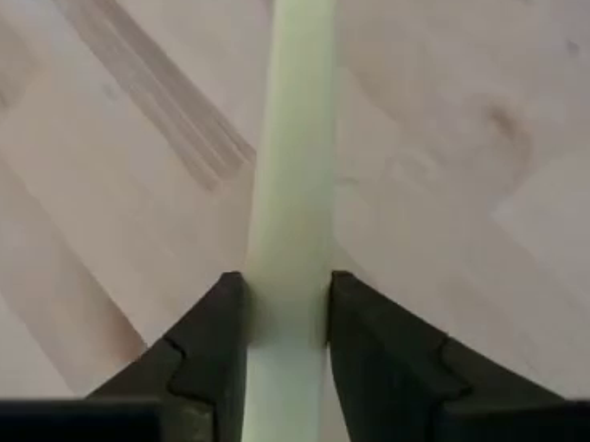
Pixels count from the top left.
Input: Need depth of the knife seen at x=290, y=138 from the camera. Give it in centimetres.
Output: 9.4
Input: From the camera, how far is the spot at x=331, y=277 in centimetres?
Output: 10.3
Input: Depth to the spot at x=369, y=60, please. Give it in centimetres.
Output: 19.7
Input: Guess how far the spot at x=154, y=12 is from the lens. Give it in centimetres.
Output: 21.3
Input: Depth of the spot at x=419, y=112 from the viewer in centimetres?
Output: 19.5
